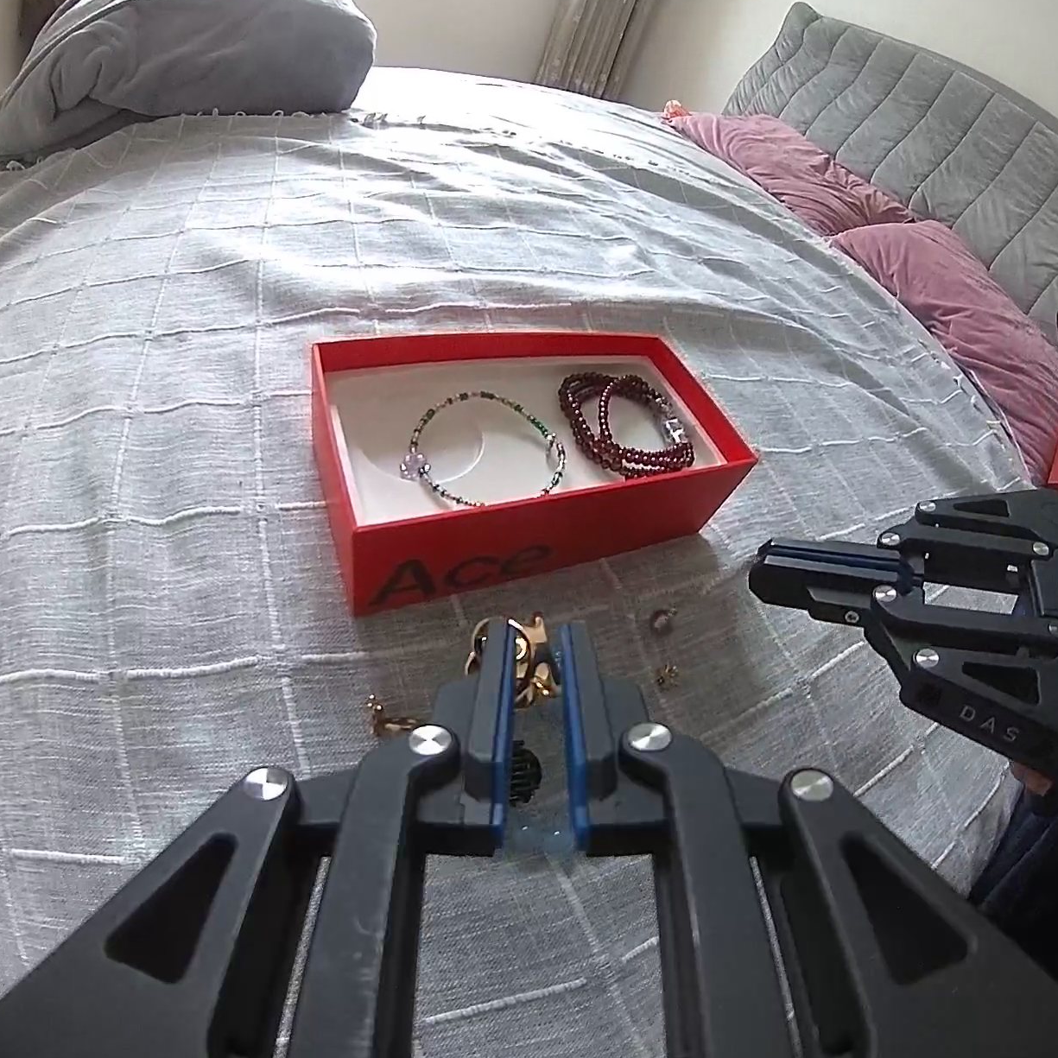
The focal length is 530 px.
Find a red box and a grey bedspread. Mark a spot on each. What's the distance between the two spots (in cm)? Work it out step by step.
Red box: at (402, 562), depth ≈ 17.1 cm
Grey bedspread: at (109, 621), depth ≈ 15.4 cm
Gap across the image ≈ 12.4 cm
Depth gap = 17.1 − 15.4 = 1.7 cm
Total distance = √(gap across the image² + depth gap²) = √(12.4² + 1.7²) = 12.5 cm
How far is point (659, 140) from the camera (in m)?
0.991
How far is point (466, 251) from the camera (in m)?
0.382
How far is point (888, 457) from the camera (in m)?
0.381
